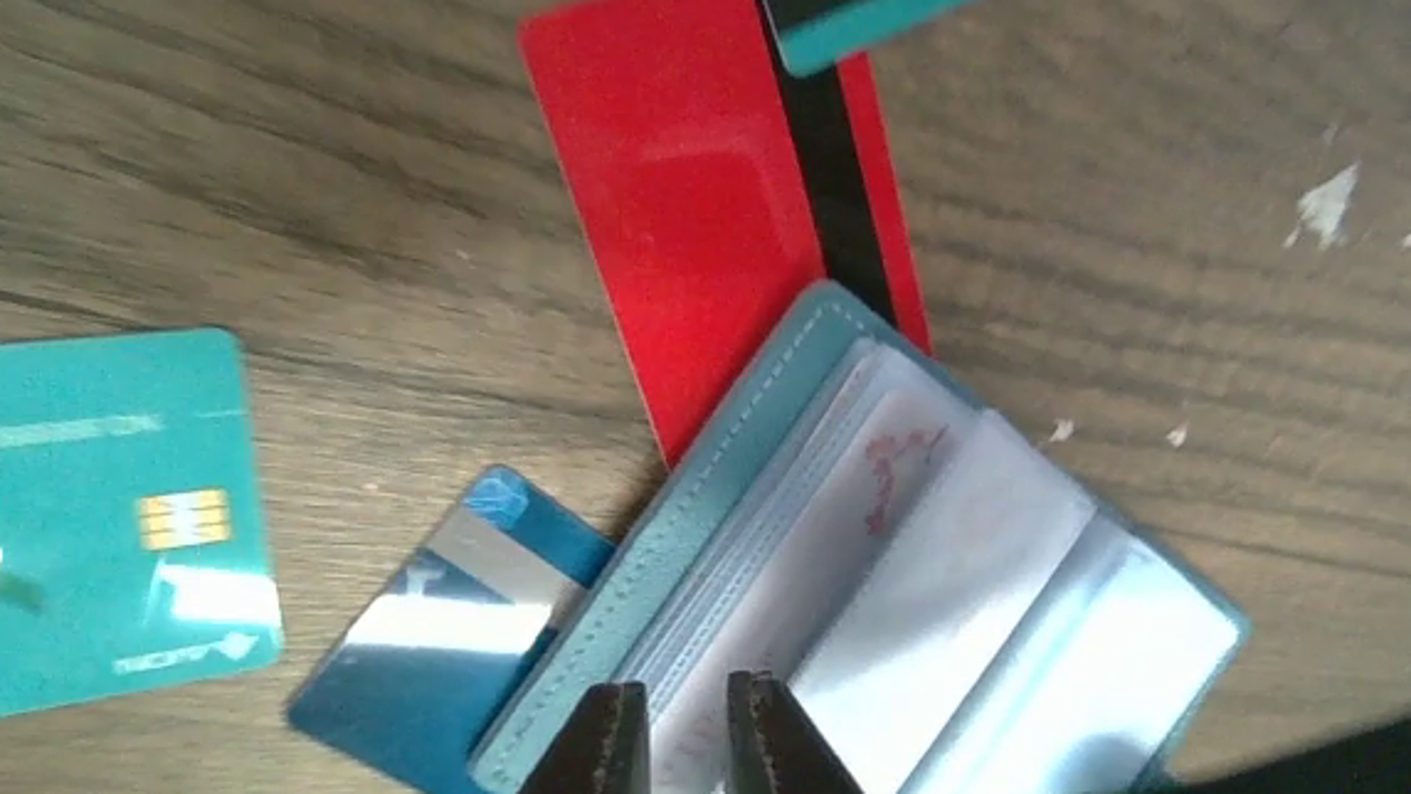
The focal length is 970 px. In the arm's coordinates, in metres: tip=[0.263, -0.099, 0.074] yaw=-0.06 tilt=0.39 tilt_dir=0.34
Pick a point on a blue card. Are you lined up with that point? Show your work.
Blue card: pixel (413, 684)
Where the gripper would land: (536, 489)
Gap right in the image ≈ -0.022 m
Gap up in the image ≈ -0.031 m
Image right, in the arm's axes = (cos(yaw), sin(yaw)) = (cos(-0.06), sin(-0.06)) = (0.998, -0.060)
Image up, in the arm's axes = (-sin(yaw), cos(yaw)) = (0.060, 0.998)
Move = gap right × image right + gap up × image up = -0.022 × (0.998, -0.060) + (-0.031) × (0.060, 0.998) = (-0.024, -0.030) m
Target = tip + move = (0.263, -0.099) + (-0.024, -0.030) = (0.239, -0.129) m
Distance to move = √((-0.024)² + (-0.030)²) = 0.038 m
Lined up (within 0.02 m)? 0.038 ≥ 0.02, so no
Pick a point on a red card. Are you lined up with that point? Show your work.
Red card: pixel (731, 181)
Where the gripper would land: (536, 489)
Gap right in the image ≈ 0.034 m
Gap up in the image ≈ 0.048 m
Image right, in the arm's axes = (cos(yaw), sin(yaw)) = (cos(-0.06), sin(-0.06)) = (0.998, -0.060)
Image up, in the arm's axes = (-sin(yaw), cos(yaw)) = (0.060, 0.998)
Move = gap right × image right + gap up × image up = 0.034 × (0.998, -0.060) + 0.048 × (0.060, 0.998) = (0.037, 0.046) m
Target = tip + move = (0.263, -0.099) + (0.037, 0.046) = (0.300, -0.053) m
Distance to move = √(0.037² + 0.046²) = 0.059 m
Lined up (within 0.02 m)? 0.059 ≥ 0.02, so no
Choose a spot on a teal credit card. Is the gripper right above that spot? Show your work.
Teal credit card: pixel (77, 548)
Where the gripper would land: (536, 489)
Gap right in the image ≈ -0.065 m
Gap up in the image ≈ 0.001 m
Image right, in the arm's axes = (cos(yaw), sin(yaw)) = (cos(-0.06), sin(-0.06)) = (0.998, -0.060)
Image up, in the arm's axes = (-sin(yaw), cos(yaw)) = (0.060, 0.998)
Move = gap right × image right + gap up × image up = -0.065 × (0.998, -0.060) + 0.001 × (0.060, 0.998) = (-0.065, 0.005) m
Target = tip + move = (0.263, -0.099) + (-0.065, 0.005) = (0.198, -0.094) m
Distance to move = √((-0.065)² + 0.005²) = 0.065 m
Lined up (within 0.02 m)? 0.065 ≥ 0.02, so no
